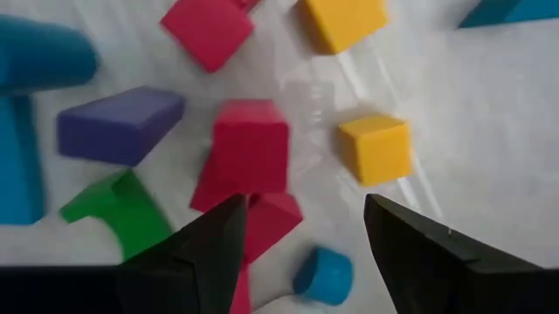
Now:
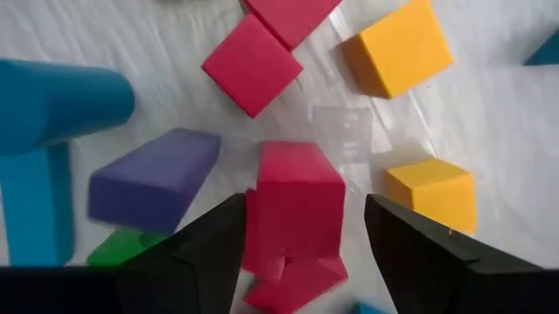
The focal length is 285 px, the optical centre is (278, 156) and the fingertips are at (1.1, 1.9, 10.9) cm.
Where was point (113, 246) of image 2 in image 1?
[86, 198]
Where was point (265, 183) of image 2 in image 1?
[220, 126]
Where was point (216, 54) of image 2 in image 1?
[174, 9]
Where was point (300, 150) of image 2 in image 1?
[257, 104]
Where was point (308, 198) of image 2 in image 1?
[258, 138]
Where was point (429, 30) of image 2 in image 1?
out of view
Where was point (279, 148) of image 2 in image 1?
[237, 103]
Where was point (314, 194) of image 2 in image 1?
[263, 135]
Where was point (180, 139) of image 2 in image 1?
[144, 93]
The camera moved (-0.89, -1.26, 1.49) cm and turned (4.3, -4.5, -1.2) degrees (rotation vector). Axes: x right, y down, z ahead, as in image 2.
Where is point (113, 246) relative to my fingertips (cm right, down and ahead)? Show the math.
In image 1: (86, 198)
Lens distortion: small
Corrected for the turn = (86, 198) rotated by (-4.3, 4.5, 1.2) degrees = (114, 214)
Disparity in y = 214 − 246 = -32 px
Pixels from centre = 214 − 156 = 58 px
Depth = (focal length × move down − pixels from centre × move ahead) ÷ disparity = (285 × (-1.26) − 58 × 1.49) ÷ (-32) = (-359.1 − 86.42) ÷ (-32) = -445.52 ÷ (-32) = 13.9 cm
Right of the camera ≈ -8.2 cm
Down from the camera ≈ 4.5 cm
Offset = (right, down, depth) − fingertips = (-8.2, 4.5, 13.9) − (1.1, 1.9, 10.9) = (-9.3, 2.6, 3.0) cm
Would closing now pinch that exact spot? no
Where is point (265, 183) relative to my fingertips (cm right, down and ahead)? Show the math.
In image 1: (220, 126)
Lens distortion: small
Corrected for the turn = (220, 126) rotated by (-4.3, 4.5, 1.2) degrees = (244, 147)
Disparity in y = 147 − 183 = -36 px
Pixels from centre = 147 − 156 = -9 px
Depth = (focal length × move down − pixels from centre × move ahead) ÷ disparity = (285 × (-1.26) − (-9) × 1.49) ÷ (-36) = (-359.1 − (-13.41)) ÷ (-36) = -345.69 ÷ (-36) = 9.6 cm
Right of the camera = (x − centre x) × depth ÷ focal length = (265 − 278) × 9.6 ÷ 285 = -0.4 cm
Down from the camera = (y − centre y) × depth ÷ focal length = (183 − 156) × 9.6 ÷ 285 = 0.9 cm
Offset = (right, down, depth) − fingertips = (-0.4, 0.9, 9.6) − (1.1, 1.9, 10.9) = (-1.5, -1.0, -1.3) cm
Would closing now pinch that exact spot? maybe
